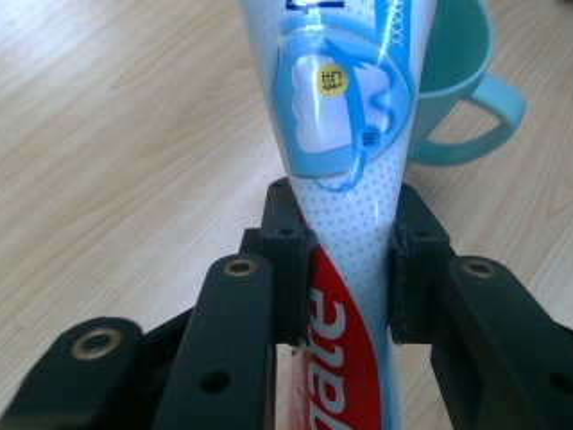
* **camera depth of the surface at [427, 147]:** 23.7 cm
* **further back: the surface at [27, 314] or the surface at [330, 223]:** The surface at [27, 314]
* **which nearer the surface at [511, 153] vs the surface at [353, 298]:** The surface at [353, 298]
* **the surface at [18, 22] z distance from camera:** 29.5 cm
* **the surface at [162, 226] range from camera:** 24.6 cm
